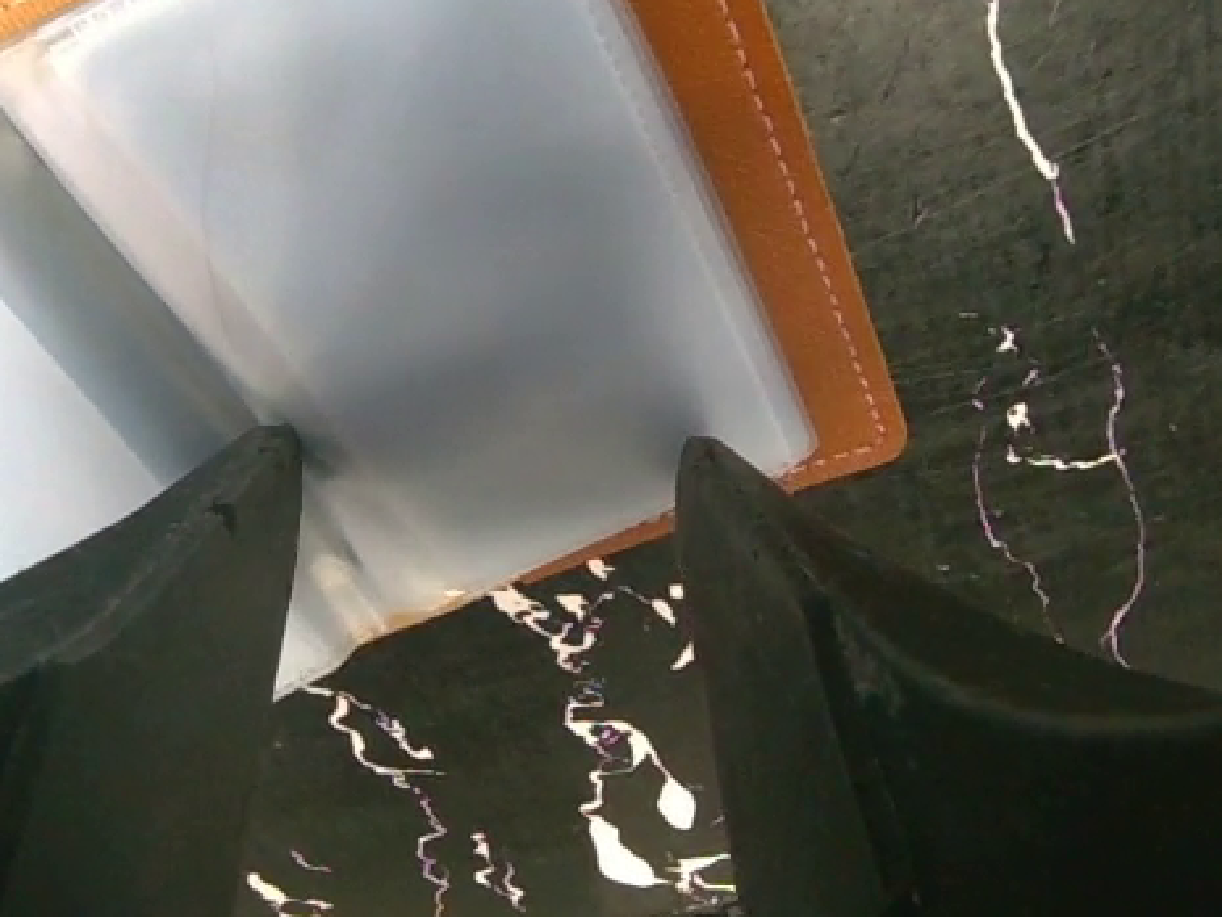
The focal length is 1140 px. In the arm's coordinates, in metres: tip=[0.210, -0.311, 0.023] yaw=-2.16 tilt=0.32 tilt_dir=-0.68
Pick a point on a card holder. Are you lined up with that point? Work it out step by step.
Card holder: at (345, 169)
Spot straight below the gripper: (481, 458)
Gap right in the picture ≈ -0.015 m
Gap up in the picture ≈ 0.042 m
Picture right, in the arm's axes = (cos(yaw), sin(yaw)) = (cos(-2.16), sin(-2.16)) = (-0.556, -0.831)
Picture up, in the arm's axes = (-sin(yaw), cos(yaw)) = (0.831, -0.556)
Move = gap right × picture right + gap up × picture up = -0.015 × (-0.556, -0.831) + 0.042 × (0.831, -0.556) = (0.043, -0.011) m
Target = tip + move = (0.210, -0.311) + (0.043, -0.011) = (0.253, -0.322) m
Length of the move = √(0.043² + (-0.011)²) = 0.044 m
Lined up (within 0.02 m)? 0.044 ≥ 0.02, so no
